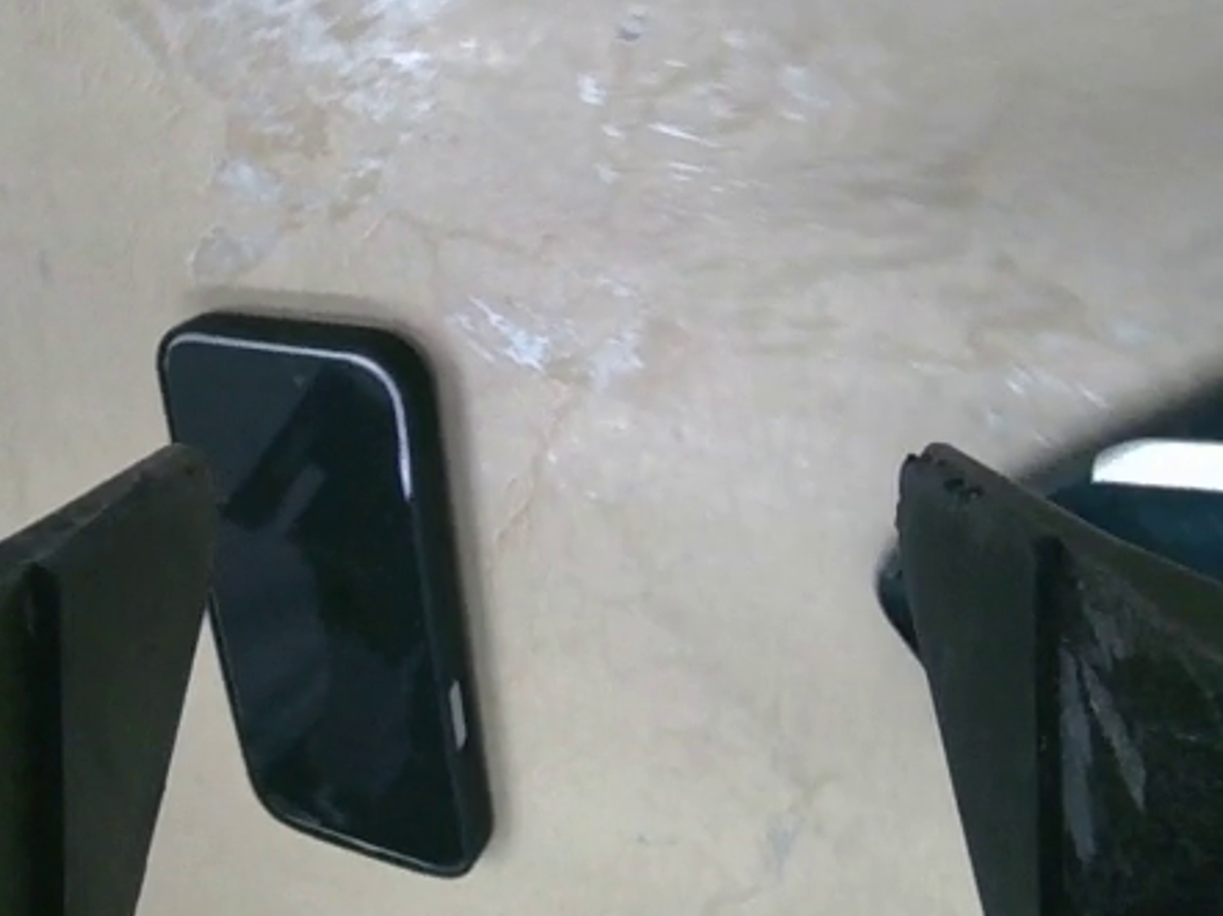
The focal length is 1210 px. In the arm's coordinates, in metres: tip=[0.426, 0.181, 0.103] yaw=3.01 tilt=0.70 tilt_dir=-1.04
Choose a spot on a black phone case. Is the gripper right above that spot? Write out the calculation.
Black phone case: at (347, 339)
Spot straight below the gripper: (788, 274)
Gap right in the picture ≈ -0.096 m
Gap up in the picture ≈ -0.025 m
Picture right, in the arm's axes = (cos(yaw), sin(yaw)) = (cos(3.01), sin(3.01)) = (-0.991, 0.131)
Picture up, in the arm's axes = (-sin(yaw), cos(yaw)) = (-0.131, -0.991)
Move = gap right × picture right + gap up × picture up = -0.096 × (-0.991, 0.131) + (-0.025) × (-0.131, -0.991) = (0.098, 0.012) m
Target = tip + move = (0.426, 0.181) + (0.098, 0.012) = (0.524, 0.193) m
Length of the move = √(0.098² + 0.012²) = 0.099 m
Lined up (within 0.02 m)? 0.099 ≥ 0.02, so no
